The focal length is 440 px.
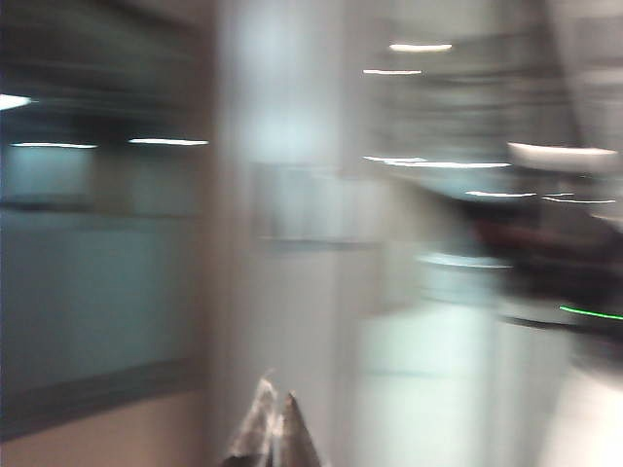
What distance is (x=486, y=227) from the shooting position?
412 millimetres

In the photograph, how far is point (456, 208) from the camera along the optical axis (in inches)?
16.45

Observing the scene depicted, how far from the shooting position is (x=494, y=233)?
1.343ft

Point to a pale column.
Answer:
(283, 243)
